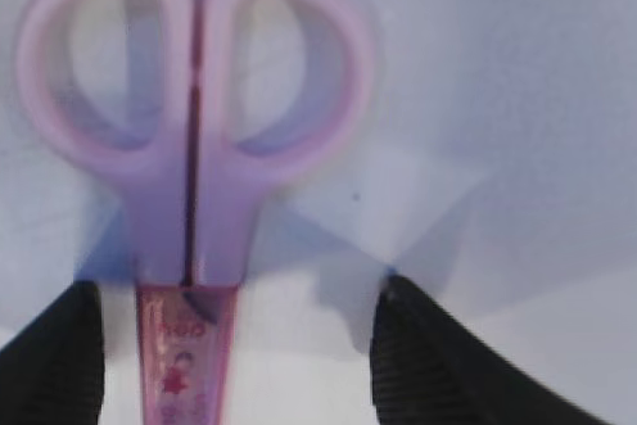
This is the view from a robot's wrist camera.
Q: how far to the blade sheath at x=190, y=381 from the fingertips
I need it in meters. Just the number.
A: 0.018
